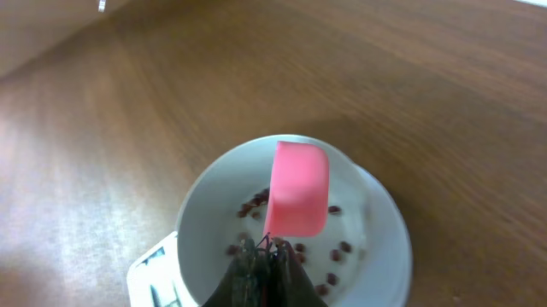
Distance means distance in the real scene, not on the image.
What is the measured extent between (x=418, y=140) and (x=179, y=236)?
8.82 inches

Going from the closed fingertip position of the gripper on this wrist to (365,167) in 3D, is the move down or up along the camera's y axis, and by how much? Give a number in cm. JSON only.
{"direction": "up", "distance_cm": 2.1}

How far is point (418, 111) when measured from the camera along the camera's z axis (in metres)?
0.278

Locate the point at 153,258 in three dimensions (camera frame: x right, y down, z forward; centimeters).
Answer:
(-10.6, 9.5, 24.8)

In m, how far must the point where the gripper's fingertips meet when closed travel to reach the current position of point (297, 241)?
0.104

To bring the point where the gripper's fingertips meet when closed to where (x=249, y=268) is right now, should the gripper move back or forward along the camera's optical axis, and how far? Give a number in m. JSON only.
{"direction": "back", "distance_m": 0.024}

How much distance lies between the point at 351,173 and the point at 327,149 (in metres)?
0.022

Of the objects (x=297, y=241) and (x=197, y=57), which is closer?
(x=297, y=241)

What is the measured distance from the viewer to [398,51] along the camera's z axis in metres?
0.337

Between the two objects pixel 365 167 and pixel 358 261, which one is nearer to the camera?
pixel 358 261

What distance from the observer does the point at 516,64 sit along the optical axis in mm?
277

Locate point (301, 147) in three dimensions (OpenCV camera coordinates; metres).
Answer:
(0.013, -0.002, 0.117)

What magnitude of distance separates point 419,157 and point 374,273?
127 millimetres

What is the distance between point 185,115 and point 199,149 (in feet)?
0.242

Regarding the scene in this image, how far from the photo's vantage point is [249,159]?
0.206 meters

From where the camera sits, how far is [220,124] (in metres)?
0.354

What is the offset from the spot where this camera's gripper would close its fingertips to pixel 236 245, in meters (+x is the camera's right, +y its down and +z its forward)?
(-0.025, 0.032, 0.107)

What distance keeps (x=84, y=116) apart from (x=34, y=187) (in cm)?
13.5

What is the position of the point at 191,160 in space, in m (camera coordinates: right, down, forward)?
(-0.095, 0.009, 0.331)

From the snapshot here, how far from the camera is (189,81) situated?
43.3 cm

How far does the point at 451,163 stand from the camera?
0.238m

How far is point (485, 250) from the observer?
19.5 cm

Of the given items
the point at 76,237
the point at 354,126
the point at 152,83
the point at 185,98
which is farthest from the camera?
the point at 152,83

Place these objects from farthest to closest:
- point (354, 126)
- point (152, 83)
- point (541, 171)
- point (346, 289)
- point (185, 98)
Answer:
1. point (152, 83)
2. point (185, 98)
3. point (354, 126)
4. point (541, 171)
5. point (346, 289)

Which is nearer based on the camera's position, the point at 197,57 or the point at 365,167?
the point at 365,167

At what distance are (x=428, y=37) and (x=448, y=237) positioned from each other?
0.815 ft

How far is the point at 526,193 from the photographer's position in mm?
208
